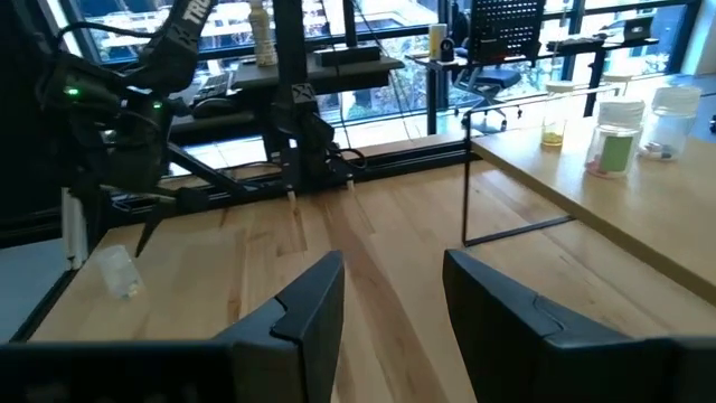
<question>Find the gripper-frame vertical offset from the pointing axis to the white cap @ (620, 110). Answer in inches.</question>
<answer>0.9in up</answer>
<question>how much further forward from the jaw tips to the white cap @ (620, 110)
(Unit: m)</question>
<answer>0.195m</answer>
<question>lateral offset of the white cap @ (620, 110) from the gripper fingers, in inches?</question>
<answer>7.5in to the right</answer>
